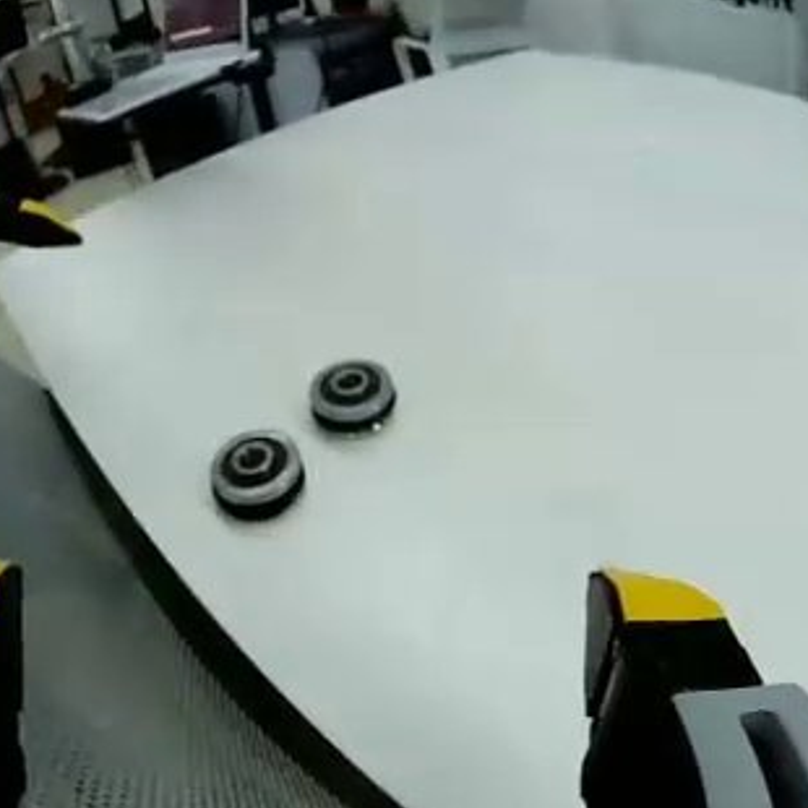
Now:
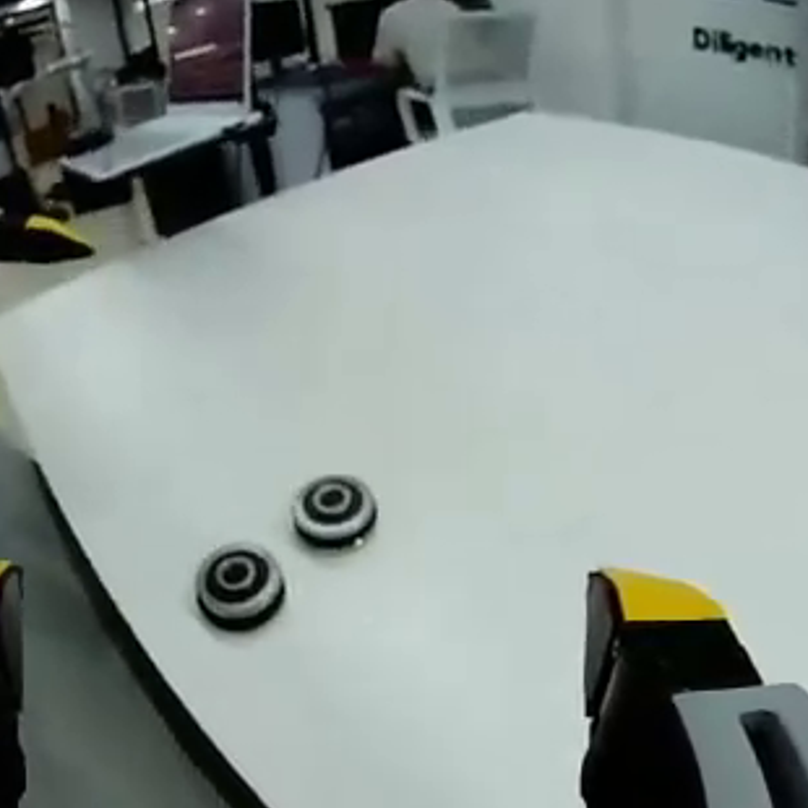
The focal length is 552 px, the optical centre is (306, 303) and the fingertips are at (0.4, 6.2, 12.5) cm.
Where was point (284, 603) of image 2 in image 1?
[304, 488]
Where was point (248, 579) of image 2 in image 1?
[265, 464]
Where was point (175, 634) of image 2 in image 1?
[190, 532]
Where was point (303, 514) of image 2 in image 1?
[320, 399]
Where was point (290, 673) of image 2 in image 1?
[311, 574]
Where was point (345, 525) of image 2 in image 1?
[363, 407]
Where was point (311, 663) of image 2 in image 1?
[331, 561]
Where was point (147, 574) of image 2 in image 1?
[159, 474]
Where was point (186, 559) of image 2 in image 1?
[201, 452]
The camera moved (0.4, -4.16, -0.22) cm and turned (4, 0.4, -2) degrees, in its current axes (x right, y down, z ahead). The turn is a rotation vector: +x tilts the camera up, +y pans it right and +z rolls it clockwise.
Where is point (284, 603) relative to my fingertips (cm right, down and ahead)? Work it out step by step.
In image 1: (304, 488)
Lens distortion: too large to triangulate
Estimated depth ≈ 23.9 cm
Right of the camera ≈ -1.1 cm
Down from the camera ≈ 14.6 cm
Offset = (right, down, depth) − fingertips = (-1.1, 14.6, 23.9) − (0.4, 6.2, 12.5) = (-1.5, 8.4, 11.4) cm
Between the fingers? no
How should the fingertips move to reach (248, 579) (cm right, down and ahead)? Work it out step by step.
In image 1: (265, 464)
Lens distortion: too large to triangulate
Estimated depth ≈ 23.3 cm
Right of the camera ≈ -2.7 cm
Down from the camera ≈ 12.9 cm
Offset = (right, down, depth) − fingertips = (-2.7, 12.9, 23.3) − (0.4, 6.2, 12.5) = (-3.1, 6.7, 10.8) cm
Between the fingers? no
